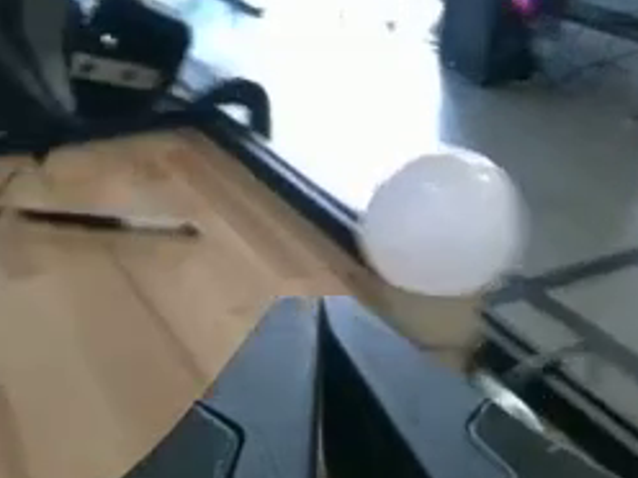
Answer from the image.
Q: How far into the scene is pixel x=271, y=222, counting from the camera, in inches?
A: 23.0 in
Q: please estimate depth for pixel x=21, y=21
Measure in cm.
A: 29.7 cm
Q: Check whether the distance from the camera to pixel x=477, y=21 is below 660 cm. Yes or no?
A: yes
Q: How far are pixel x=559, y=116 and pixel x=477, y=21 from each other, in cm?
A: 56.3 cm
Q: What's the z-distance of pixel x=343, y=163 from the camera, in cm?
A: 279.5 cm
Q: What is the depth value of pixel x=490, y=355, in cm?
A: 44.5 cm
